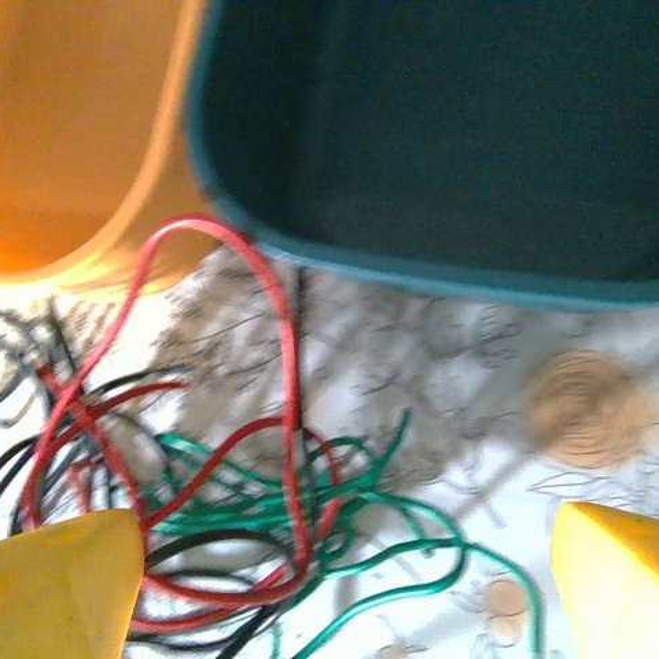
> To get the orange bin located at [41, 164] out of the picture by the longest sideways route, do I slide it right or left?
right
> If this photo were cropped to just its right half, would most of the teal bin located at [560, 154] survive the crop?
yes
